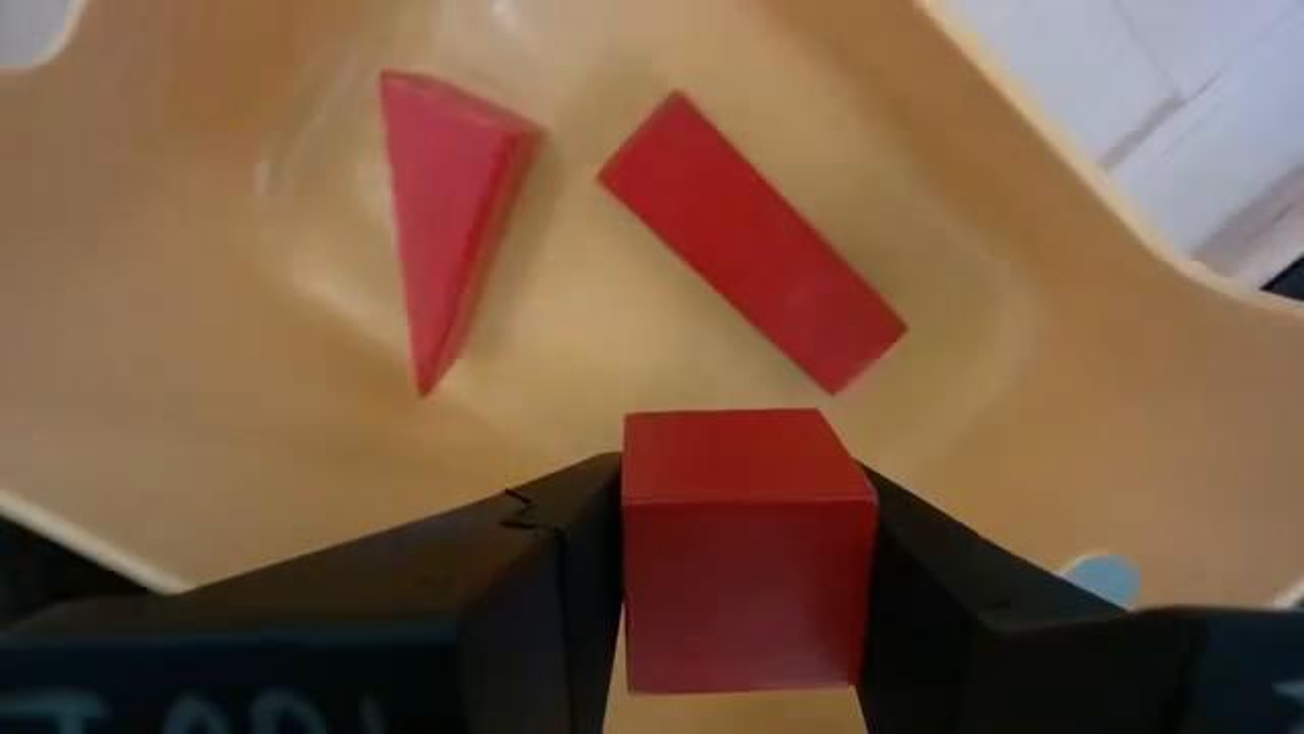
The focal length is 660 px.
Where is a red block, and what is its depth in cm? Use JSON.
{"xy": [748, 500], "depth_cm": 7.9}
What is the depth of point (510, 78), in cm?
15.2
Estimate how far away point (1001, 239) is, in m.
0.158
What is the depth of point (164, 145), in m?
0.125
